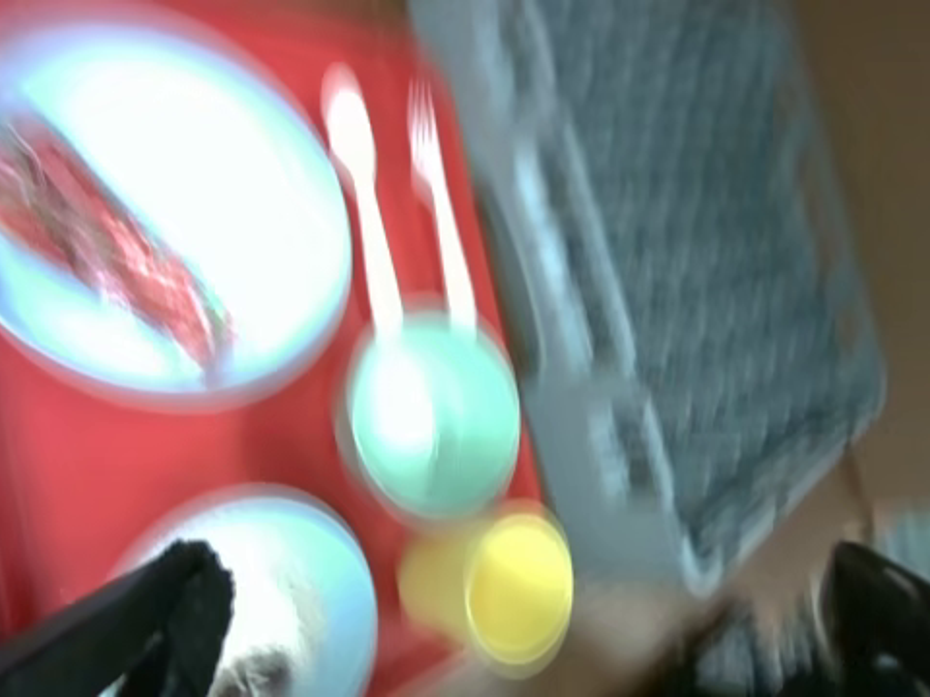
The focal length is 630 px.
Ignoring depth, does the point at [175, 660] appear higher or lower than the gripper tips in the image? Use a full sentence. In the image, the point at [175, 660] appears lower than the gripper tips.
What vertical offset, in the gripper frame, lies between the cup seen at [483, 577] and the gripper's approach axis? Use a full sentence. Looking through the wrist camera, the vertical separation between the gripper's forward line and the cup seen at [483, 577] is 20 centimetres down.
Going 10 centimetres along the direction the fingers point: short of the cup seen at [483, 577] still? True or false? True.
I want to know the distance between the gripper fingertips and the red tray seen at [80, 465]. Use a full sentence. Measured from the fingertips, the red tray is 27 centimetres away.
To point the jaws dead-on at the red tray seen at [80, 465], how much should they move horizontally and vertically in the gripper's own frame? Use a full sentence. Move the gripper 20 centimetres to the left and 10 centimetres down.
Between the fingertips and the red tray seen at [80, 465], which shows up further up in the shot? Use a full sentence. The red tray seen at [80, 465] is further up in the shot.
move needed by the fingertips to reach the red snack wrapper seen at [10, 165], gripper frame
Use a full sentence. From the current fingertip position, the red snack wrapper is reached by moving 22 centimetres to the left, 3 centimetres up and 20 centimetres forward.
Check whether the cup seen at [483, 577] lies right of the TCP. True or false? False.
